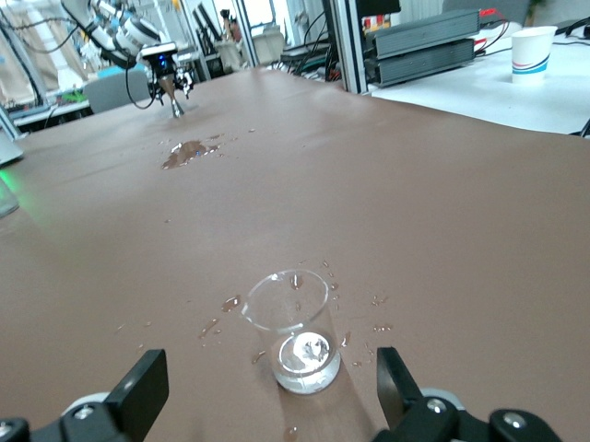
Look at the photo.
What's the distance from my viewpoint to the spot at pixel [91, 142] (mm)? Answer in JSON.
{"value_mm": 1108}

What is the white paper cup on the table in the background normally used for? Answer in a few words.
Holding drinks

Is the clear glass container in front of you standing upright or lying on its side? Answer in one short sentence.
It is standing upright.

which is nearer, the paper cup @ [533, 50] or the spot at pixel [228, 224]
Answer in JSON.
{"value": "spot at pixel [228, 224]"}

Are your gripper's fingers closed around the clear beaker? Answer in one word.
No

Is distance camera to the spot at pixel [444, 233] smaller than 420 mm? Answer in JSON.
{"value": true}

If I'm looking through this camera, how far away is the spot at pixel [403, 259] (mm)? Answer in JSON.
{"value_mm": 305}

